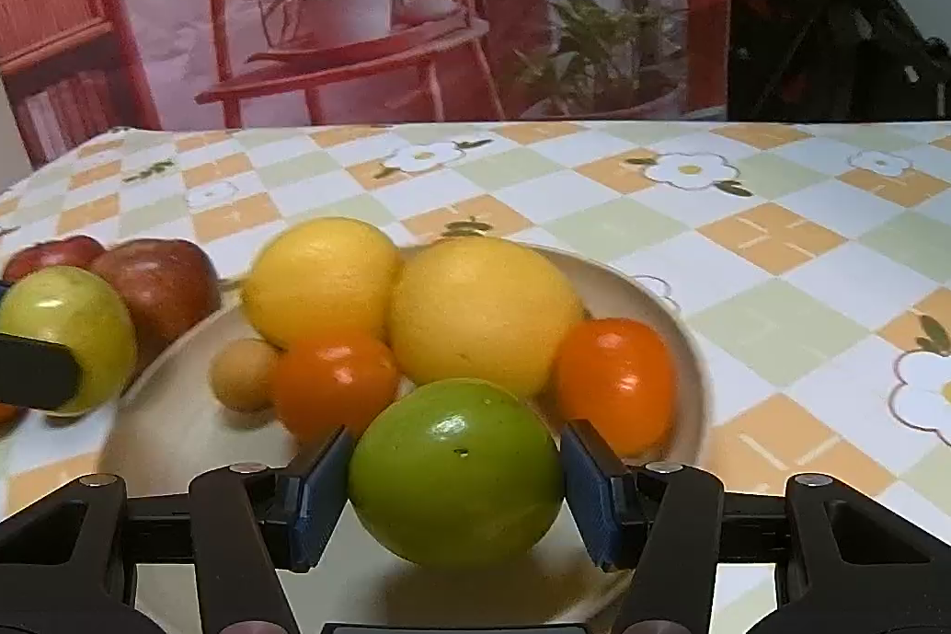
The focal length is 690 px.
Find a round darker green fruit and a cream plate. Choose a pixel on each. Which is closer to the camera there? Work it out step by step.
Round darker green fruit: pixel (455, 474), depth ≈ 12.4 cm
Cream plate: pixel (681, 361), depth ≈ 20.6 cm
Depths: 12.4 < 20.6
Closer to the camera: round darker green fruit
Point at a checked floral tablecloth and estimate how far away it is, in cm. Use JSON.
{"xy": [901, 258], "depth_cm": 27.1}
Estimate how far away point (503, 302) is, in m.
0.203
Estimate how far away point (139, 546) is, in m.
0.084
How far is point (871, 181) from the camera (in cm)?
33.9
